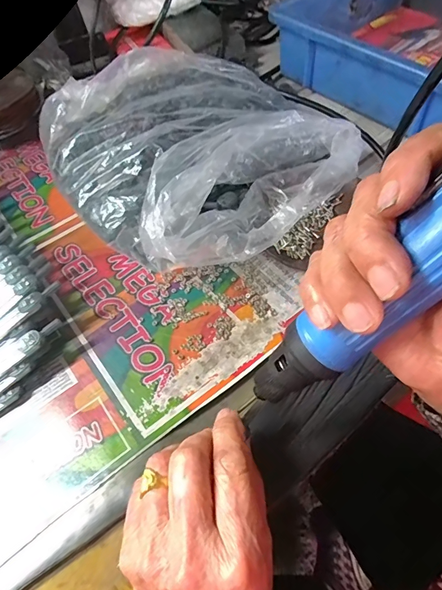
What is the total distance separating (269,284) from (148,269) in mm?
107

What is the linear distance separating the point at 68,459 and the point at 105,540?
0.185 ft

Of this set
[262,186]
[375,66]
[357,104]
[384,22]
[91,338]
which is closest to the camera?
[91,338]

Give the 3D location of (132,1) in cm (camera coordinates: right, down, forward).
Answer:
(-12.2, -40.6, 54.1)

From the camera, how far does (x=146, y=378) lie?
0.289m

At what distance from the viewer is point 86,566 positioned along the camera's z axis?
22.7cm

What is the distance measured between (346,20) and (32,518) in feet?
2.154

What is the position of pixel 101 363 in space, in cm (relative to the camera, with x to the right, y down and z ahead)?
(-9.2, 5.2, 29.9)

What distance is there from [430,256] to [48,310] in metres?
0.292

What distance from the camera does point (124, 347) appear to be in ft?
1.002

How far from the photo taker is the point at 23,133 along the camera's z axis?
465mm

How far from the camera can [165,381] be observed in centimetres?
28.6

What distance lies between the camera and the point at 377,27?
0.587 meters

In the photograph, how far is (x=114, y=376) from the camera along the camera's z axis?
11.48 inches

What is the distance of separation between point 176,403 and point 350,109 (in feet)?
1.322

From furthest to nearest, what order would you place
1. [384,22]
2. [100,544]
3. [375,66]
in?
[384,22] > [375,66] > [100,544]

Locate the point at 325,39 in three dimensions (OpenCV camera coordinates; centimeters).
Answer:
(11.2, -27.3, 41.9)

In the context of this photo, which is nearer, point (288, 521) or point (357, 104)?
point (357, 104)

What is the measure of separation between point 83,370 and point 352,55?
406 mm

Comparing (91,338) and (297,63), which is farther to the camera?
(297,63)

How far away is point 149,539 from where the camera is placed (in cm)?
18.0

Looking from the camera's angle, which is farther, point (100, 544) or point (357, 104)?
point (357, 104)

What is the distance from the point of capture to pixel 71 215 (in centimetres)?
38.7
